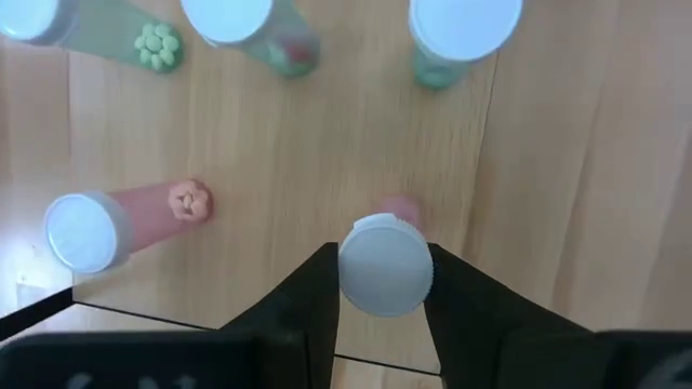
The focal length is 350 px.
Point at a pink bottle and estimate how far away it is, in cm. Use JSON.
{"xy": [102, 225], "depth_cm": 10.6}
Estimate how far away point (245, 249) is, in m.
0.168
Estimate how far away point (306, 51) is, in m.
0.138
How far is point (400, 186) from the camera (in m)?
0.154
